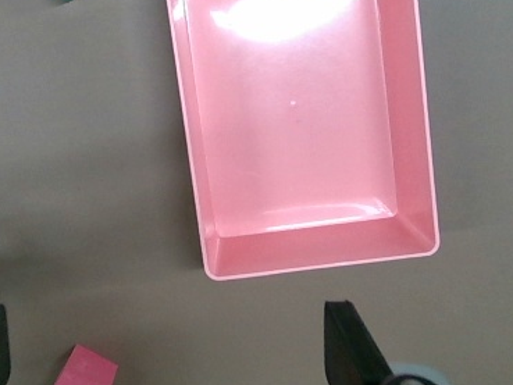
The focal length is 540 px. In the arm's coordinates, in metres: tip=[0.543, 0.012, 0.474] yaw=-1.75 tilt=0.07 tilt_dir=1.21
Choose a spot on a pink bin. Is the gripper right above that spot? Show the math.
Pink bin: pixel (303, 266)
Going straight down, the gripper lands at: (216, 123)
Offset right in the picture: about 0.094 m
Offset up in the picture: about -0.141 m
Picture right, in the arm's axes = (cos(yaw), sin(yaw)) = (cos(-1.75), sin(-1.75)) = (-0.178, -0.984)
Picture up, in the arm's axes = (-sin(yaw), cos(yaw)) = (0.984, -0.178)
Move = offset right * picture right + offset up * picture up = 0.094 * (-0.178, -0.984) + (-0.141) * (0.984, -0.178) = (-0.155, -0.067) m
Goal = tip + move = (0.543, 0.012) + (-0.155, -0.067) = (0.388, -0.055) m
Length of the move = sqrt((-0.155)^2 + (-0.067)^2) = 0.169 m
Lined up (within 0.02 m)? 0.169 >= 0.02, so no
